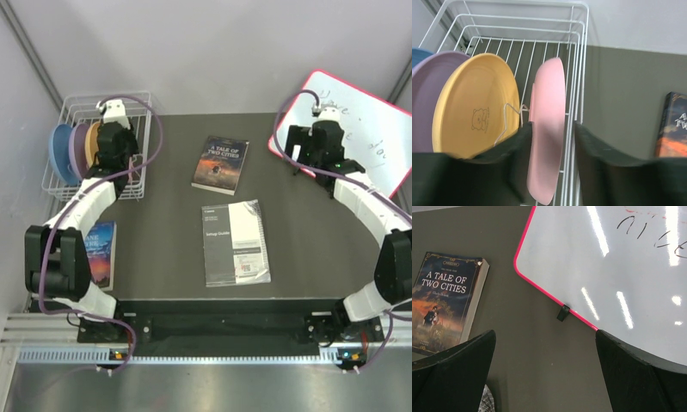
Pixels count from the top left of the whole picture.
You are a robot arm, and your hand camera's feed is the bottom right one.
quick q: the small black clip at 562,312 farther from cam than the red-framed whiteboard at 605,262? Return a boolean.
True
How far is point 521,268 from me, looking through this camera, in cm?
Roughly 31.3 cm from the viewpoint.
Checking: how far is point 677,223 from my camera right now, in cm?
20.0 cm.
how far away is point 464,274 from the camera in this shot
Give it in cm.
I'd estimate 33.7 cm.
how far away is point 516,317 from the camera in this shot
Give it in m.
0.334 m, roughly.
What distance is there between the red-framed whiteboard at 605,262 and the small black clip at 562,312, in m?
Just about 0.104 m.
